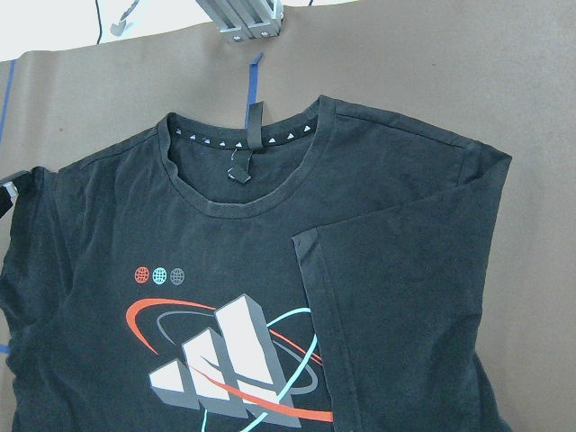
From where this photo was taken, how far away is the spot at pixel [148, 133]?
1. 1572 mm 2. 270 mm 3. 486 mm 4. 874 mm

3

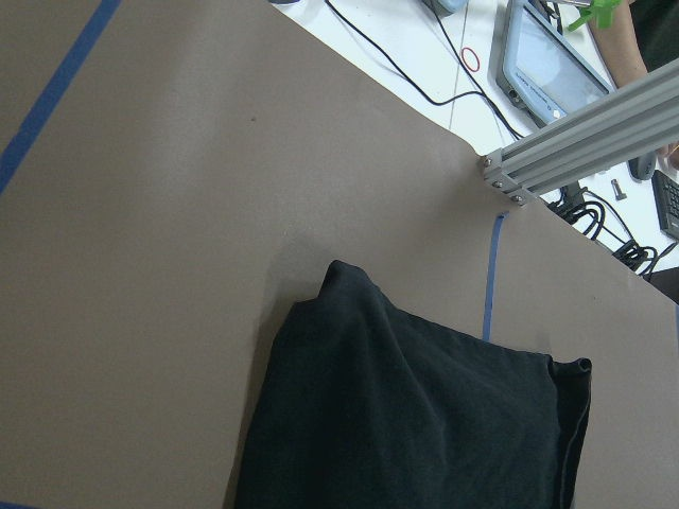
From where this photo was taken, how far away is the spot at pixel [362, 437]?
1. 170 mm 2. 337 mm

2

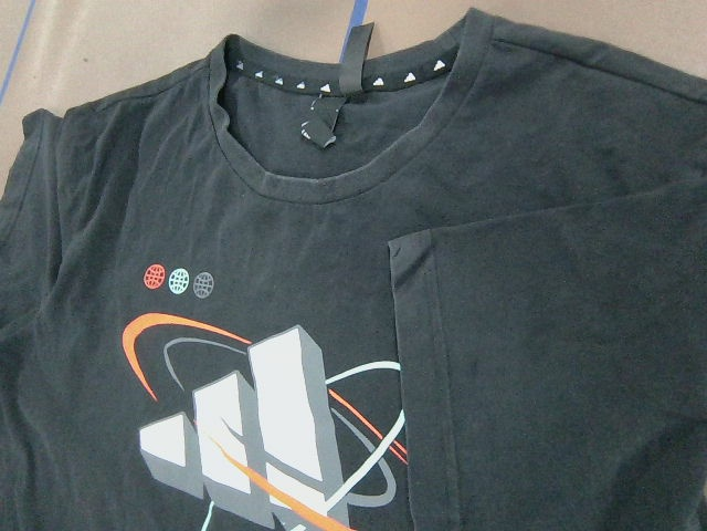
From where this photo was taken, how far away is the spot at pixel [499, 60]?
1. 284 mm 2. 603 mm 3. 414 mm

1

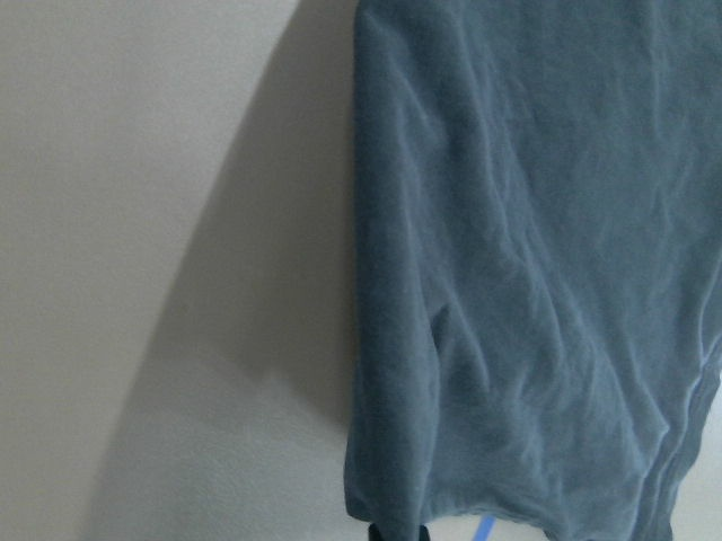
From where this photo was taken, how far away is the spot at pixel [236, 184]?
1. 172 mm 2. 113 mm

1

